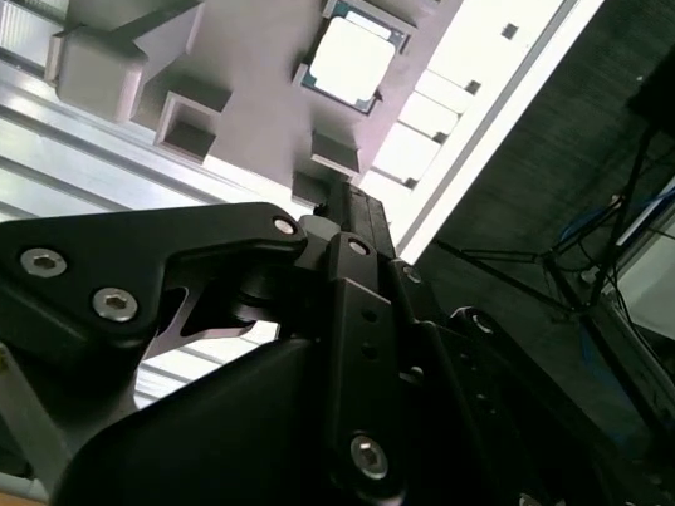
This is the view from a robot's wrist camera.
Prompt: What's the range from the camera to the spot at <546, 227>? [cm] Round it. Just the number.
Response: 136

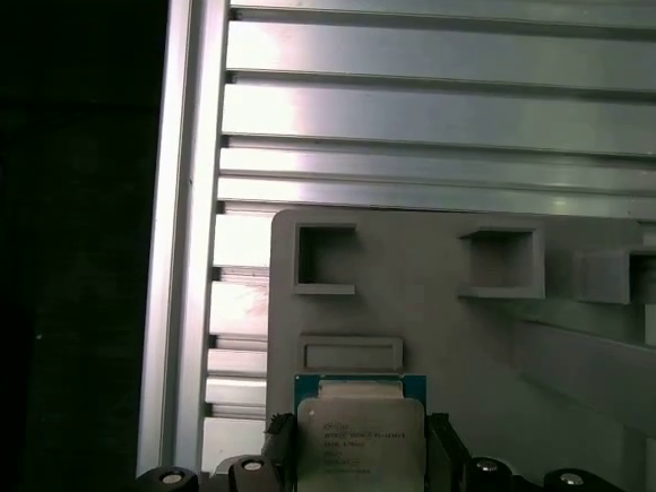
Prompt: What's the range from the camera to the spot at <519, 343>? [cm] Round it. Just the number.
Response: 25

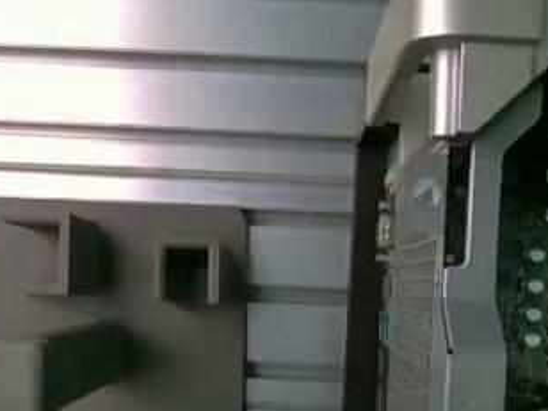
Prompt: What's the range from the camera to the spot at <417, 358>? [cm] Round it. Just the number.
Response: 24

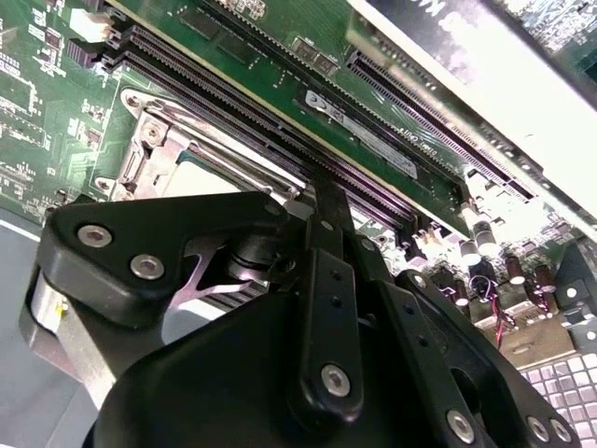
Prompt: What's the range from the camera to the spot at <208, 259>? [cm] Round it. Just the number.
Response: 10

